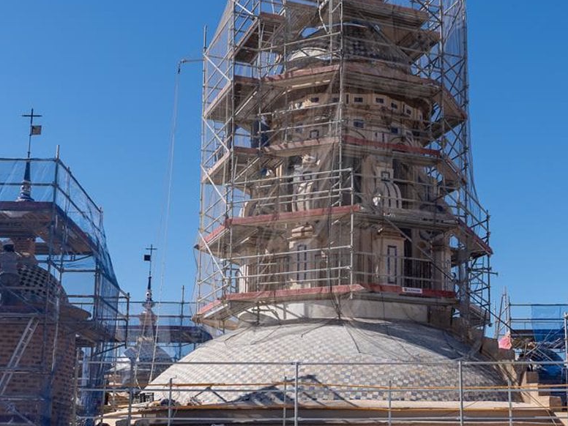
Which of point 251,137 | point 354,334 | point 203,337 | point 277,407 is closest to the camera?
point 277,407

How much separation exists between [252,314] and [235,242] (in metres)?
2.12

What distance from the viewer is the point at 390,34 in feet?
85.6

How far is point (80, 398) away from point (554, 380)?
48.6 feet

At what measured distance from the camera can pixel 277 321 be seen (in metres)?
22.5

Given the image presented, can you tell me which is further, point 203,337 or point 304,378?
point 203,337

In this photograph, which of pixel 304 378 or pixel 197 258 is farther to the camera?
pixel 197 258

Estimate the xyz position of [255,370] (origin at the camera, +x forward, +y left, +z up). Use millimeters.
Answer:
(19379, 610, -3396)

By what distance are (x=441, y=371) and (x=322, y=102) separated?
8160 mm

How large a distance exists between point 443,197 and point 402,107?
2.72 m

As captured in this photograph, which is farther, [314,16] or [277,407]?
[314,16]

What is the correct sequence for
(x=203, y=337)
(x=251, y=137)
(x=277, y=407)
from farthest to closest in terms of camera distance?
(x=203, y=337)
(x=251, y=137)
(x=277, y=407)

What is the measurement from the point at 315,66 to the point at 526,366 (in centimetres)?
952

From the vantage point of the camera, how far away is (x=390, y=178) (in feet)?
77.2

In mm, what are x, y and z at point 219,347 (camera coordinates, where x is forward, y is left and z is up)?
(21482, 1525, -3210)

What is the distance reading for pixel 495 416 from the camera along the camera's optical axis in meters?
17.1

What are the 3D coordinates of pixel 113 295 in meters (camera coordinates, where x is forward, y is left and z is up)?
(18.27, 3.40, -1.66)

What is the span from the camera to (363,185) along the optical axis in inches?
919

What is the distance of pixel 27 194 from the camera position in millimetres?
16583

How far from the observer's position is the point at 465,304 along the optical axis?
2381 cm

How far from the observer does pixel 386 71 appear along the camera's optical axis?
2409 centimetres

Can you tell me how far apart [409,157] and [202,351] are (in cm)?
747

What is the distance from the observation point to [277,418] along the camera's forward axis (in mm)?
17053
